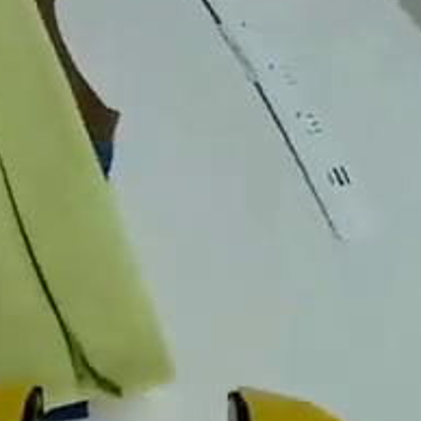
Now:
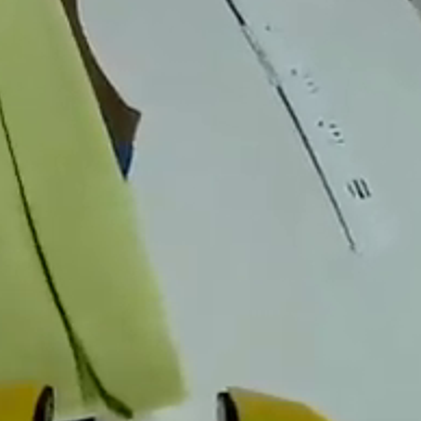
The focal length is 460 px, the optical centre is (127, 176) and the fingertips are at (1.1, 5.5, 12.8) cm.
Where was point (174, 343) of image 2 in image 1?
[160, 327]
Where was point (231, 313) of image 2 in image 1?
[216, 300]
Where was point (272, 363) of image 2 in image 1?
[259, 347]
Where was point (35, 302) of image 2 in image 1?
[29, 301]
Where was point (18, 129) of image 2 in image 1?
[4, 134]
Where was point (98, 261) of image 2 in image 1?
[85, 257]
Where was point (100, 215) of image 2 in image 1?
[85, 215]
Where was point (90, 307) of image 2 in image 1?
[80, 301]
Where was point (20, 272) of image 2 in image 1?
[13, 273]
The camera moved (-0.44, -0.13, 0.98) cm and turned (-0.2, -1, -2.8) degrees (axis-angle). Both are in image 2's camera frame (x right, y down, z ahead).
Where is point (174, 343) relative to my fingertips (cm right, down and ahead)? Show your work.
Same point in image 1: (160, 327)
Lens distortion: too large to triangulate
Depth ≈ 14.7 cm
Right of the camera ≈ 1.5 cm
Down from the camera ≈ 5.6 cm
From the fingertips = (right, down, depth) − fingertips = (1.5, 5.6, 14.7) − (1.1, 5.5, 12.8) = (0.4, 0.1, 1.9) cm
Is that point where the fingertips would close? no
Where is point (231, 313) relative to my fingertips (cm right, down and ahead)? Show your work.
Same point in image 1: (216, 300)
Lens distortion: too large to triangulate
Depth ≈ 17.8 cm
Right of the camera ≈ 4.2 cm
Down from the camera ≈ 5.6 cm
From the fingertips = (right, down, depth) − fingertips = (4.2, 5.6, 17.8) − (1.1, 5.5, 12.8) = (3.1, 0.1, 5.0) cm
Is that point where the fingertips would close? no
